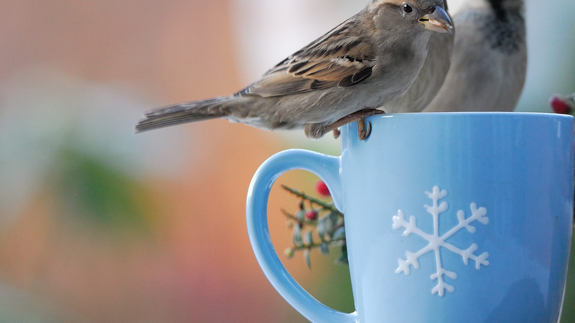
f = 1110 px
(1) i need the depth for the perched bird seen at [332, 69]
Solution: Estimated at 0.468 m.
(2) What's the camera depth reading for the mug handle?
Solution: Somewhere near 0.427 m.
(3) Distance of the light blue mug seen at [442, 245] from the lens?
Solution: The camera is 0.382 m from the light blue mug seen at [442, 245].
